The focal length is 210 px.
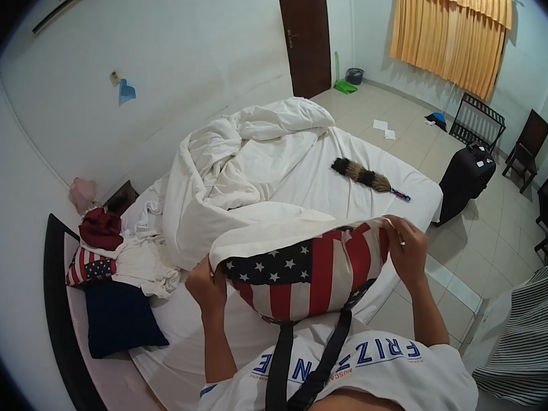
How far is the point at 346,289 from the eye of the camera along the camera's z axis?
36.1cm

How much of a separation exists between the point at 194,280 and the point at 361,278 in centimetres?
31.1

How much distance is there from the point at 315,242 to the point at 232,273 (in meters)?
0.171

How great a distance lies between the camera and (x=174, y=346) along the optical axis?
0.698 m

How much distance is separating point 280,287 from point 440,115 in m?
3.044

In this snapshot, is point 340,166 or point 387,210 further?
point 340,166

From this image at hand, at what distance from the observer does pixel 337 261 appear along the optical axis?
35.7cm

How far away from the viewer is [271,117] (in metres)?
1.221

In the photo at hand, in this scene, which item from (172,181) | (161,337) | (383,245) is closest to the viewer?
(383,245)

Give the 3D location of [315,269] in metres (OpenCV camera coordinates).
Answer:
(0.075, 0.118, 0.368)

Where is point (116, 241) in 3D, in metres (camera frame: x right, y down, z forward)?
(-0.927, 0.203, 0.965)

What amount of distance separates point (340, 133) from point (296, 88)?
64.90 inches

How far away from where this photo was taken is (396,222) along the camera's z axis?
316 mm

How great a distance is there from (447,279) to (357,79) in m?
3.105

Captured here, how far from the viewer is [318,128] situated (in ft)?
4.145

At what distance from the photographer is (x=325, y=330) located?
345 mm

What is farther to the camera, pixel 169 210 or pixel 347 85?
pixel 347 85

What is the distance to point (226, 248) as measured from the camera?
1.175 feet

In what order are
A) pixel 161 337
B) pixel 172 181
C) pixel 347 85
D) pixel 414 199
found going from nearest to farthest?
pixel 161 337 → pixel 414 199 → pixel 172 181 → pixel 347 85

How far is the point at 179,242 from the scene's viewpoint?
0.892 metres

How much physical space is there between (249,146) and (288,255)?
959mm

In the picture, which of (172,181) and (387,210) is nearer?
(387,210)

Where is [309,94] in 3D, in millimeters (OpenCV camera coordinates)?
(493, -1600, 2692)
